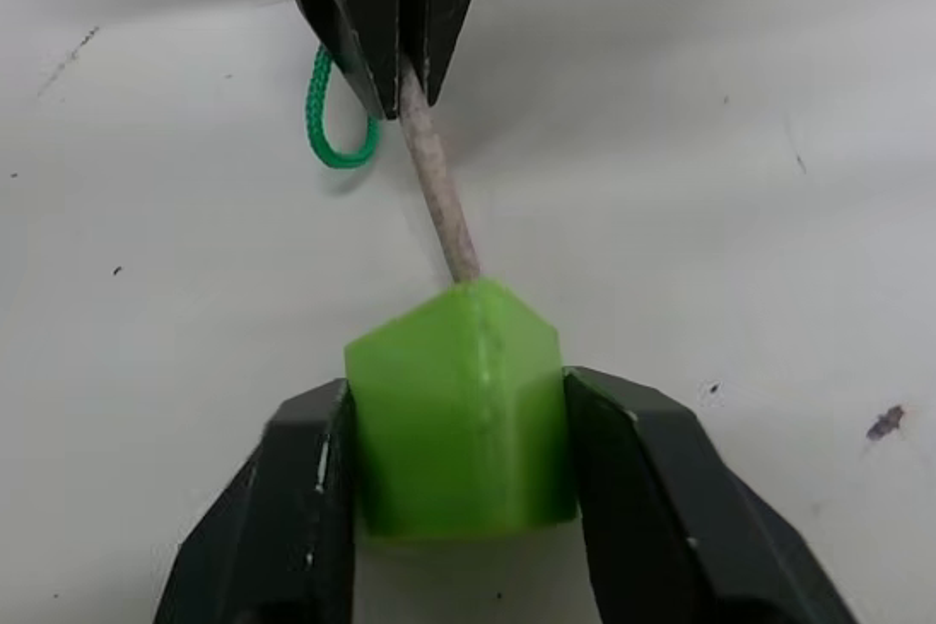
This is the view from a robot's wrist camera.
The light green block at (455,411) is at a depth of 79 mm.
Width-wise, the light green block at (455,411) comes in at 28 mm.
